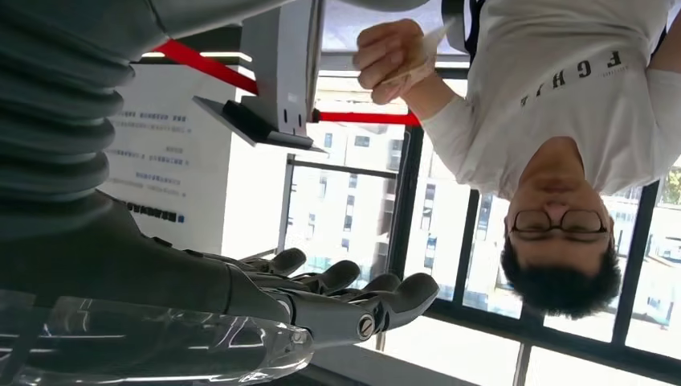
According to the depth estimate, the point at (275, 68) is 1.16 meters from the camera.
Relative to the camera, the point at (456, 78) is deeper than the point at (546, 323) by 0.62 meters.
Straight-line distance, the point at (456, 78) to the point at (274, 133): 2.32 meters.
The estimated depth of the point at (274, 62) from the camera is 1.16 meters.
